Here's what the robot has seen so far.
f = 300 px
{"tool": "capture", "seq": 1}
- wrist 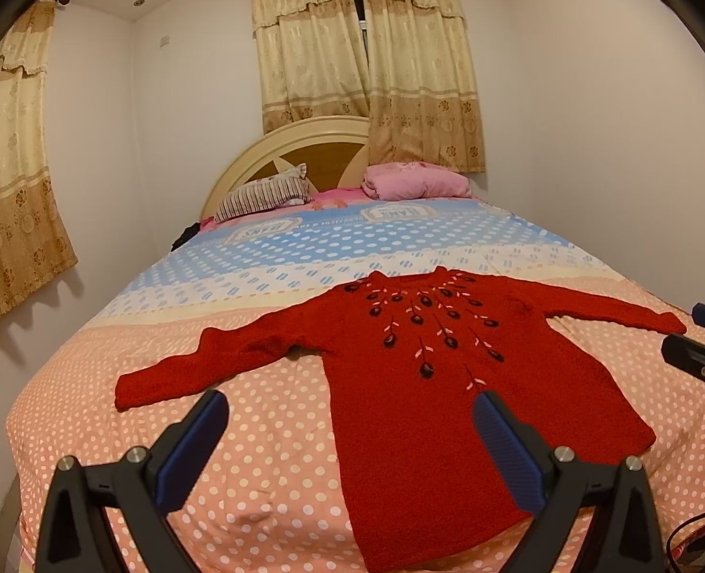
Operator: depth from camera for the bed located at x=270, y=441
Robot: Around 0.284 meters
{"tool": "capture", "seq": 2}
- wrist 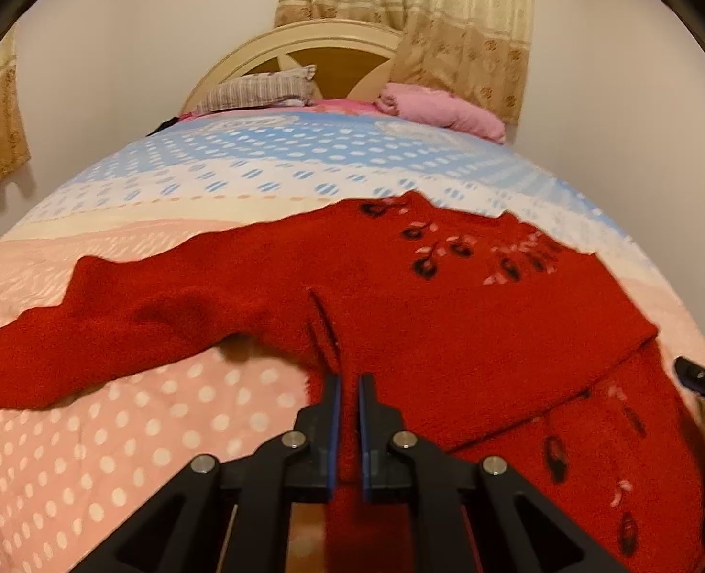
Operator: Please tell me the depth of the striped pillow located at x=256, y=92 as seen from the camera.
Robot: Around 1.177 meters
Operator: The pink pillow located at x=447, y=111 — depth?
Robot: Around 1.075 meters
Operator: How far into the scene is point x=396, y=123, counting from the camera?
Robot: Around 0.973 meters
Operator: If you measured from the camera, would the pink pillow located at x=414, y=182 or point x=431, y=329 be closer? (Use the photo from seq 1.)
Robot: Point x=431, y=329
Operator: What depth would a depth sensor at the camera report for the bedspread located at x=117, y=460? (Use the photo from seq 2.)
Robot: Around 0.095 meters
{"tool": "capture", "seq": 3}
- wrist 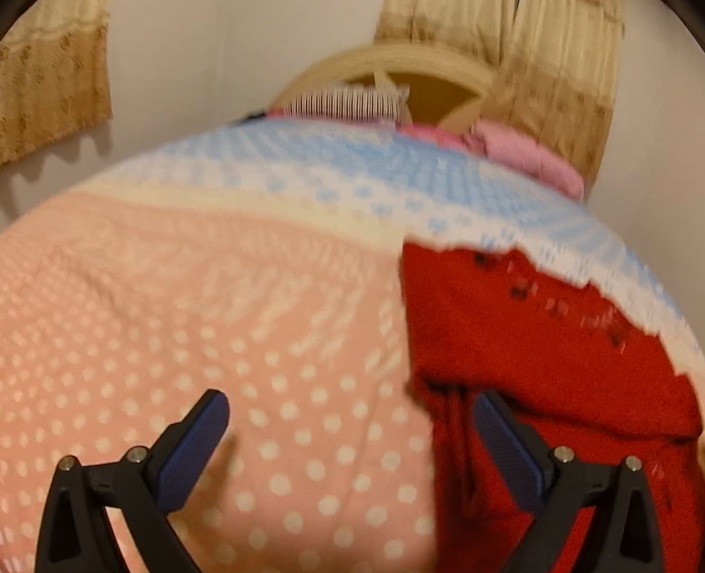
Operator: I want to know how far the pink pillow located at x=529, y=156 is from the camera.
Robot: Around 1.034 meters
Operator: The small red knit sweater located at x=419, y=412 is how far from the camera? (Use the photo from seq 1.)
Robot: Around 0.296 meters
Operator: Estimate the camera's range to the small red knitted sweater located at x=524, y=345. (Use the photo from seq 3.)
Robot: Around 0.203 meters
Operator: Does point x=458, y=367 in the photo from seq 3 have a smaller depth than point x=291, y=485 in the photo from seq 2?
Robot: No
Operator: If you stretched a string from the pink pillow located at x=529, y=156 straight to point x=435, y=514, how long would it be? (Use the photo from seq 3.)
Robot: Around 1.375 meters
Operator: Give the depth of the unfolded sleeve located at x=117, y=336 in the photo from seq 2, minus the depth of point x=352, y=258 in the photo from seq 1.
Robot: -0.629 meters
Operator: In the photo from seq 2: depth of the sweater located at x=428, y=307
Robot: Around 0.194 meters
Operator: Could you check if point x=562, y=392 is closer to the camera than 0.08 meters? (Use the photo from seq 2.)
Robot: No
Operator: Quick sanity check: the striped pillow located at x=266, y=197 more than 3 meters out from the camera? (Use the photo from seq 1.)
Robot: No
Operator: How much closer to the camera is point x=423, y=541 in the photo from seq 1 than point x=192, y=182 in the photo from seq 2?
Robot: 0.195 meters
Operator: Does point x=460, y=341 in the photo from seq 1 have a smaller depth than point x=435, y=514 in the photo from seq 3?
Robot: No
